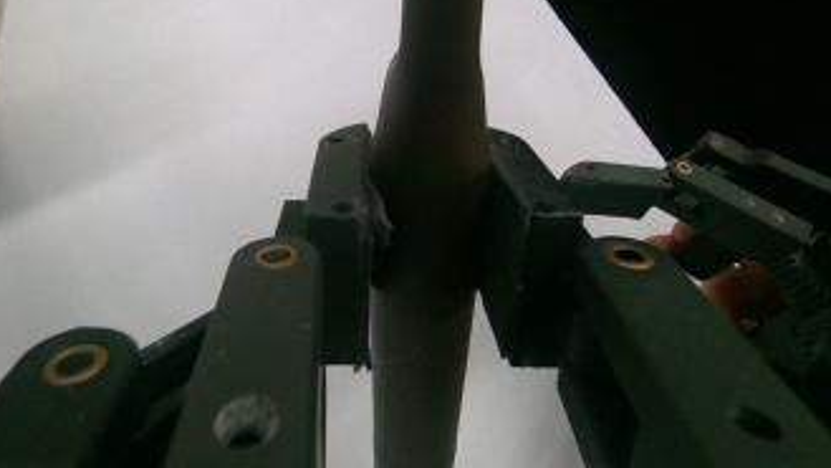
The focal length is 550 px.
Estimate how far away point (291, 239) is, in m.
0.077
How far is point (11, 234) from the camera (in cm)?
15.8
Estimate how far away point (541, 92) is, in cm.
36.6
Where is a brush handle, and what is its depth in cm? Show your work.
Pixel: (433, 115)
Edges: (370, 163), (491, 164)
Span in the image = √((491 - 370)² + (164 - 163)²) = 121 px
Real span ≈ 2.0 cm
Distance = focal length · real span / span in the image = 550 · 2.0 / 121 = 9.1 cm
